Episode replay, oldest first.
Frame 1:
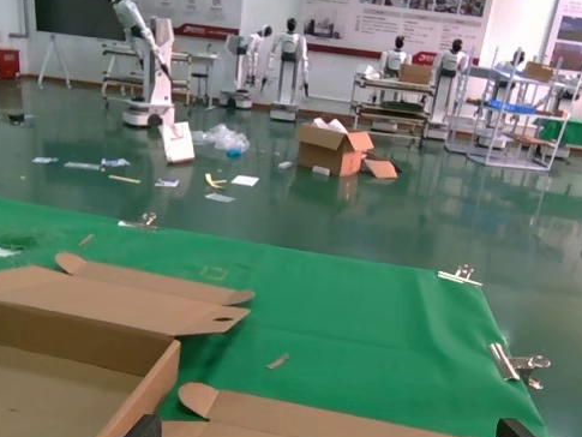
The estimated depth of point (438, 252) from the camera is 3.09 meters.
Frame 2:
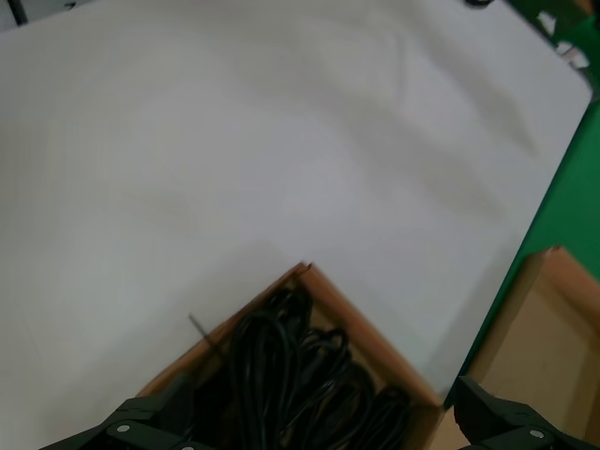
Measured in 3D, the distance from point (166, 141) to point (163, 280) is 0.15 meters.
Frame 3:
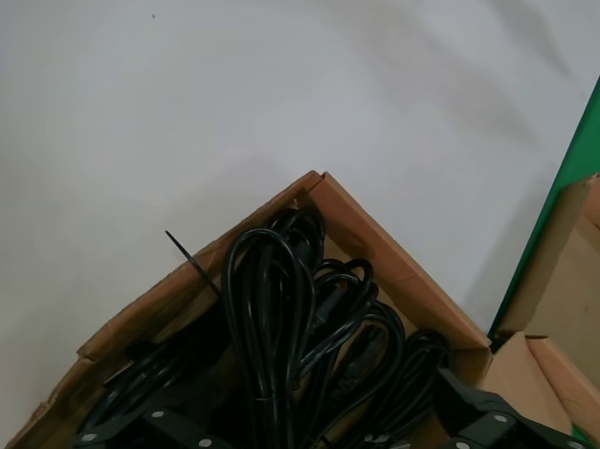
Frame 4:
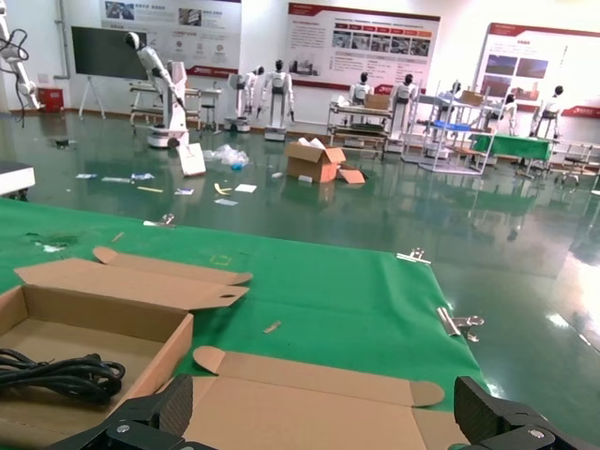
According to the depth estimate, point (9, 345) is 0.45 meters from the camera.
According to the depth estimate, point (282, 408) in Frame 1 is 0.47 meters from the camera.
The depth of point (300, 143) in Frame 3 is 0.33 meters.
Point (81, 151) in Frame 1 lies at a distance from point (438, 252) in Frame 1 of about 3.29 meters.
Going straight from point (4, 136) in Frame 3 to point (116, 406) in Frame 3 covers 0.19 meters.
